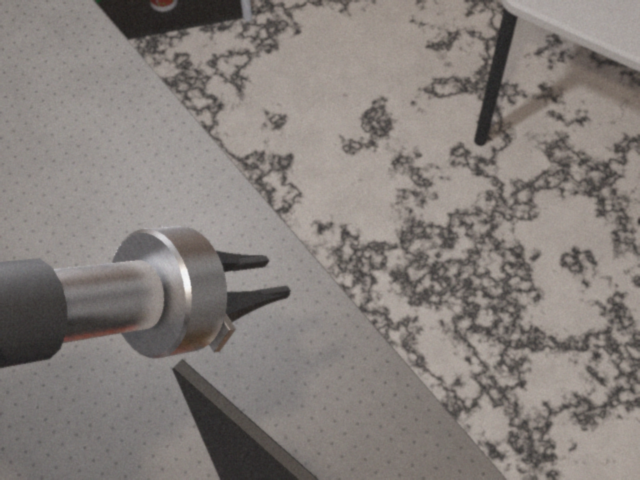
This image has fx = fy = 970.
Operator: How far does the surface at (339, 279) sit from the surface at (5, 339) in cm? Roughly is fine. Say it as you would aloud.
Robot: One hundred forty-seven centimetres.
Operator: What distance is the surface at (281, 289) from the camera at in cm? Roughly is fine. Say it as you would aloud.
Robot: Sixty-seven centimetres.
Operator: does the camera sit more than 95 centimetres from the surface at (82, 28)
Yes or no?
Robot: Yes.
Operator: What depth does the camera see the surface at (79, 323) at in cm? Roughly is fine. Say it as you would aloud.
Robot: Fifty-four centimetres.
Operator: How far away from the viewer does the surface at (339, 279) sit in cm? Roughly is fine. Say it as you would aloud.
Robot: One hundred ninety-five centimetres.
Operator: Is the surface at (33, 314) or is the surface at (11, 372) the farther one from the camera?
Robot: The surface at (11, 372).
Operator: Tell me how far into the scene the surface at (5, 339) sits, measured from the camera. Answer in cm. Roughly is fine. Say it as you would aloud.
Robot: Fifty centimetres.
